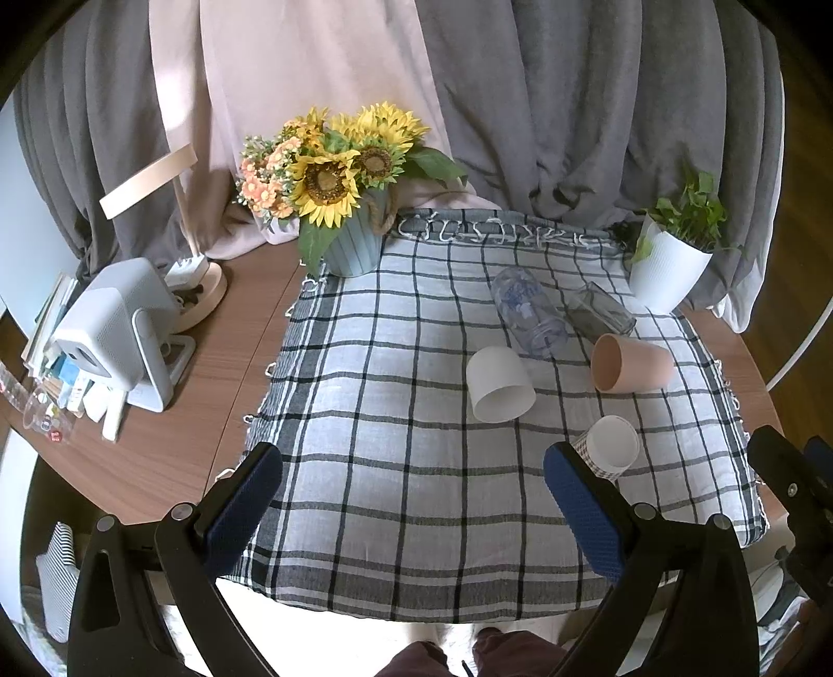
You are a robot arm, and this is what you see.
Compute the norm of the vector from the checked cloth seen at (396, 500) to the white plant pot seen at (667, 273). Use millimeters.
Approximately 529 mm.
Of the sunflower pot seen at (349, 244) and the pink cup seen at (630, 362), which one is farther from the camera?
The sunflower pot is further.
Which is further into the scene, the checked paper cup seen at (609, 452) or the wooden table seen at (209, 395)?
The wooden table is the farther one.
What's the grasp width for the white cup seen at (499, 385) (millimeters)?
I'd put it at 66 mm.
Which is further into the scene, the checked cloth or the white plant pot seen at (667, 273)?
The white plant pot.
